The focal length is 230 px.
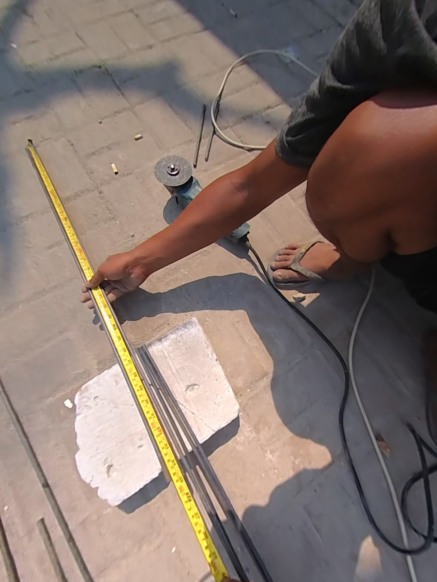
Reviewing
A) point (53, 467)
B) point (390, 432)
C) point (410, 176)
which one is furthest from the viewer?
point (390, 432)

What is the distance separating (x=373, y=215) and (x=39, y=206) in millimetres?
745

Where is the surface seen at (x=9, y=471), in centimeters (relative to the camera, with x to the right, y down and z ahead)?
(-39.6, 34.2, 43.5)

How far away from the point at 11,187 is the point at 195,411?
753 millimetres

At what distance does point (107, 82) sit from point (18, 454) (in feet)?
3.470

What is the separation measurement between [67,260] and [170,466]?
50.1 centimetres

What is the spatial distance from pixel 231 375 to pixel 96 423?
26.3cm

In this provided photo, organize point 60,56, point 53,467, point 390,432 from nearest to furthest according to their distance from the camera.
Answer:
1. point 53,467
2. point 390,432
3. point 60,56

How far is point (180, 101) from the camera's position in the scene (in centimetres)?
71.7

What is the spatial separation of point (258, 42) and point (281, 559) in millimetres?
1474

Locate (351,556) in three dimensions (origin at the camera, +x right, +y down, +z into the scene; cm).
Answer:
(24.1, 48.1, 41.6)

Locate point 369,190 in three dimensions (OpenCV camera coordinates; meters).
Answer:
(0.123, -0.083, 0.188)

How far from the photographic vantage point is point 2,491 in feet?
1.403

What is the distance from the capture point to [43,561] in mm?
398

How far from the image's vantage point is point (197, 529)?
0.334 meters

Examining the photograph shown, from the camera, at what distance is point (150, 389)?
412 mm

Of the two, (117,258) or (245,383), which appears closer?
(117,258)

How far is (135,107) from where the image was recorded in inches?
27.91

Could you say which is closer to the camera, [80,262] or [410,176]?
[410,176]

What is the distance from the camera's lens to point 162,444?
37.3 cm

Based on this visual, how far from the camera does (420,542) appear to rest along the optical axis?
400 mm

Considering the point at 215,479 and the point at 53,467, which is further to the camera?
the point at 53,467

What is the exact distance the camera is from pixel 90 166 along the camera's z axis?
65.0 cm
